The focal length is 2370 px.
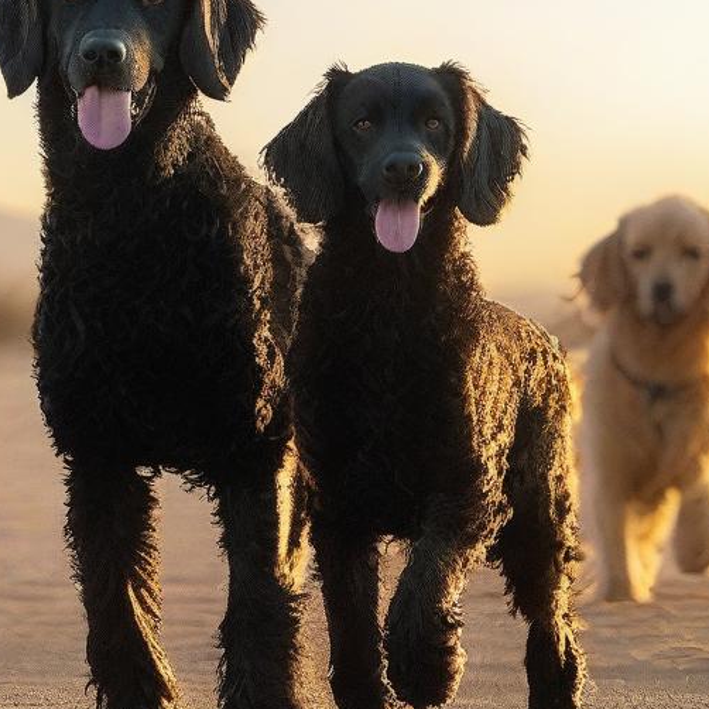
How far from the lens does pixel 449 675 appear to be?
552 centimetres

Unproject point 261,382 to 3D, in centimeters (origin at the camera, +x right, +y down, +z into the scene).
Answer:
(-23, 7, 584)

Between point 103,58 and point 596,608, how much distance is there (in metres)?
6.28

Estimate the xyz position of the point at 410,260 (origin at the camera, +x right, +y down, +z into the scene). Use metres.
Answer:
(0.14, -0.24, 5.95)

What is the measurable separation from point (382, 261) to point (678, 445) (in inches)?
242

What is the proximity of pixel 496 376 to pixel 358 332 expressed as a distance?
432 mm

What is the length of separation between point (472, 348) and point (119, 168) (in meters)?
0.99

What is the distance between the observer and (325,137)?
596 cm

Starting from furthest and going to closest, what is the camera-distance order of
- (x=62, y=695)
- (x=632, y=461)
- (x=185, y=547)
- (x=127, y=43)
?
1. (x=185, y=547)
2. (x=632, y=461)
3. (x=62, y=695)
4. (x=127, y=43)

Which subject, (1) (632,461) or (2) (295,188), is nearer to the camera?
(2) (295,188)

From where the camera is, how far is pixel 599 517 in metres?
11.7

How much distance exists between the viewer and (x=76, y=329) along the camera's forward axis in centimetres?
588

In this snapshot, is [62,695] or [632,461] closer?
[62,695]

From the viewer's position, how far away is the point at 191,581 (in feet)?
44.6

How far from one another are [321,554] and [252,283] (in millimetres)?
708

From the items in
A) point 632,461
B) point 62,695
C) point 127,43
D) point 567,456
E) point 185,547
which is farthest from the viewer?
point 185,547

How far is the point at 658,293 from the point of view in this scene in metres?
12.0

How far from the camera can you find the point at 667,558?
1615cm

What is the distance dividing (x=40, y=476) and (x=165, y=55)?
17.1 metres

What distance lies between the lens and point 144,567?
6.18 m

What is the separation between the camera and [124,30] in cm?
573

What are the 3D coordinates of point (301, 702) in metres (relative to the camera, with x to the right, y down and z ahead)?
(-0.13, 0.88, 6.05)

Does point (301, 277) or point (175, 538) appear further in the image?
point (175, 538)
